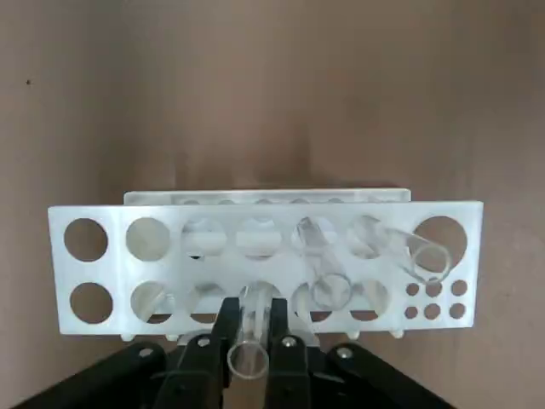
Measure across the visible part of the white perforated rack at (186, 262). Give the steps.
True size ≈ 22.1 cm
Edge pixels: (53, 266), (477, 261)
Size in the image = sqrt((477 - 53)^2 + (266 - 261)^2) = 424 px
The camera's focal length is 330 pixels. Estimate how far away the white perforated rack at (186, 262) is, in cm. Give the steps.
Distance from the camera = focal length * true size / size in the image = 330 * 22.1 / 424 = 17.2 cm
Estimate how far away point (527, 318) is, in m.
0.278
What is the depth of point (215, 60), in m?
0.247
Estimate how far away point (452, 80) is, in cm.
25.0
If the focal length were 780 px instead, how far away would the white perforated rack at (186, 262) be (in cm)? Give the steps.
Distance from the camera = focal length * true size / size in the image = 780 * 22.1 / 424 = 40.7 cm
